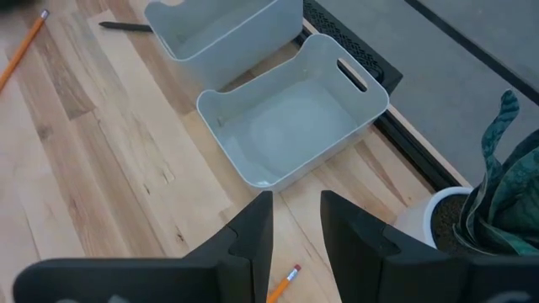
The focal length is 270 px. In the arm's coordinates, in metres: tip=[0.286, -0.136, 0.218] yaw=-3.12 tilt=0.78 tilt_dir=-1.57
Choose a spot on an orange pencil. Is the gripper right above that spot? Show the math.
Orange pencil: pixel (280, 287)
Spot straight below the gripper: (273, 249)
Gap right in the image ≈ 0.007 m
Gap up in the image ≈ -0.041 m
Image right, in the arm's axes = (cos(yaw), sin(yaw)) = (cos(-3.12), sin(-3.12)) = (-1.000, -0.022)
Image up, in the arm's axes = (-sin(yaw), cos(yaw)) = (0.022, -1.000)
Move = gap right × image right + gap up × image up = 0.007 × (-1.000, -0.022) + (-0.041) × (0.022, -1.000) = (-0.008, 0.041) m
Target = tip + move = (0.286, -0.136) + (-0.008, 0.041) = (0.278, -0.095) m
Distance to move = √((-0.008)² + 0.041²) = 0.042 m
Lined up (within 0.02 m)? 0.042 ≥ 0.02, so no
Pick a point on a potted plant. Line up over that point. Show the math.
Potted plant: pixel (480, 220)
Spot straight below the gripper: (273, 249)
Gap right in the image ≈ 0.158 m
Gap up in the image ≈ 0.012 m
Image right, in the arm's axes = (cos(yaw), sin(yaw)) = (cos(-3.12), sin(-3.12)) = (-1.000, -0.022)
Image up, in the arm's axes = (-sin(yaw), cos(yaw)) = (0.022, -1.000)
Move = gap right × image right + gap up × image up = 0.158 × (-1.000, -0.022) + 0.012 × (0.022, -1.000) = (-0.158, -0.015) m
Target = tip + move = (0.286, -0.136) + (-0.158, -0.015) = (0.128, -0.151) m
Distance to move = √((-0.158)² + (-0.015)²) = 0.159 m
Lined up before the move (within 0.02 m)? 0.159 ≥ 0.02, so no
